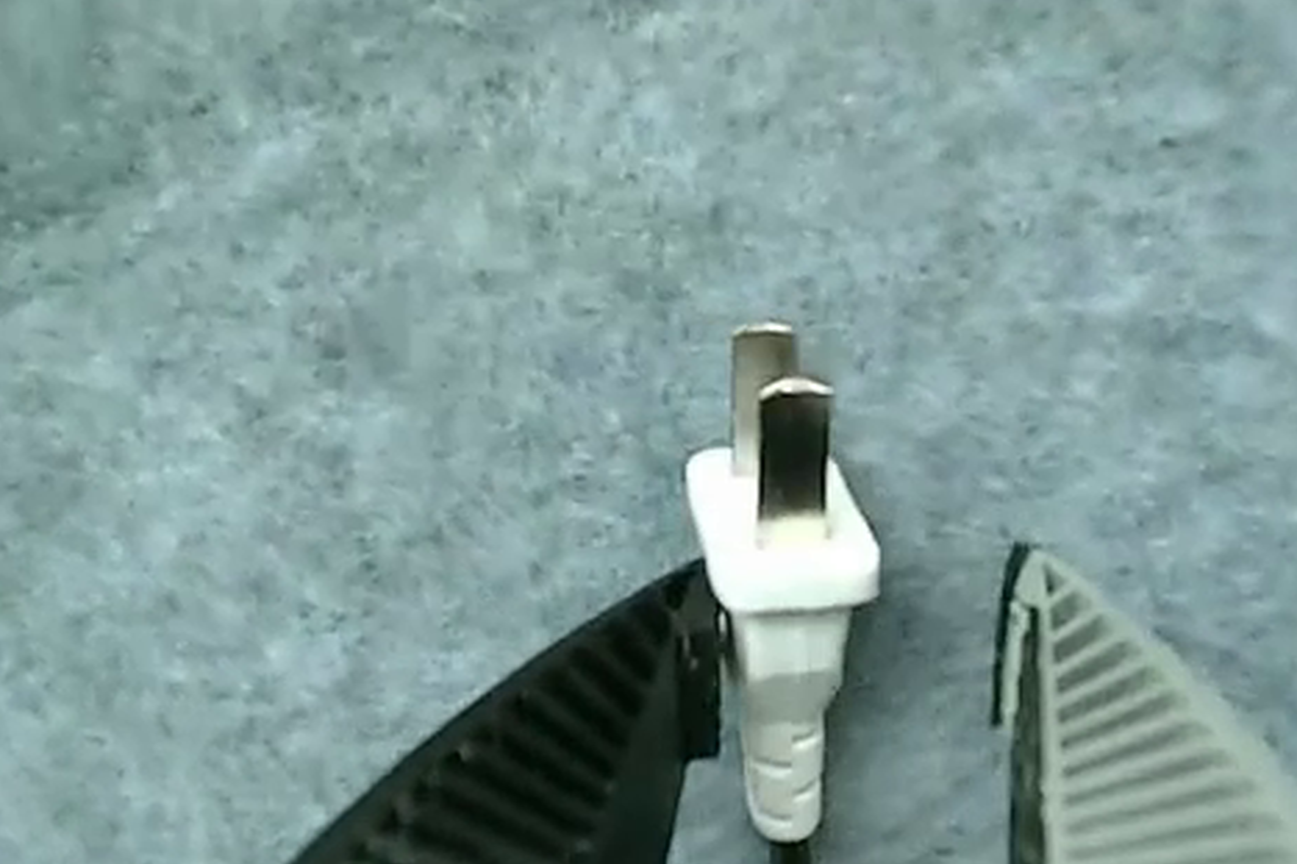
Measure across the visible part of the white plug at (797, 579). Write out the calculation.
Real span ≈ 1.4 cm
Edges: (718, 595), (879, 563)
Span in the image = √((879 - 718)² + (595 - 563)²) = 164 px
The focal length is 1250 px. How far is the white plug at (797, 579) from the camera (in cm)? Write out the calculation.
Depth = focal length · real span / span in the image = 1250 · 1.4 / 164 = 10.7 cm
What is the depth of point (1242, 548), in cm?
12.0
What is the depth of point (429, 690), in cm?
13.8
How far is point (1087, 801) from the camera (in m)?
0.092
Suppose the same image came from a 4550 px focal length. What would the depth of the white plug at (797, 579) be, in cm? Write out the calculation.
Depth = focal length · real span / span in the image = 4550 · 1.4 / 164 = 38.8 cm
